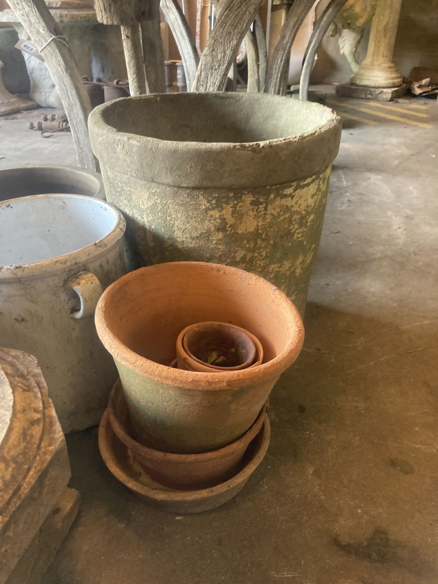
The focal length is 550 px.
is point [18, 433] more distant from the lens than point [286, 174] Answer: No
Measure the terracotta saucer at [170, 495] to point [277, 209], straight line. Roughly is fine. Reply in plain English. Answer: Straight line: 18 inches.
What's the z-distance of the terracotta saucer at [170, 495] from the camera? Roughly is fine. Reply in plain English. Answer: About 31 inches from the camera.
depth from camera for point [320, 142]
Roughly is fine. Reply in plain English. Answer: The depth is 33 inches.
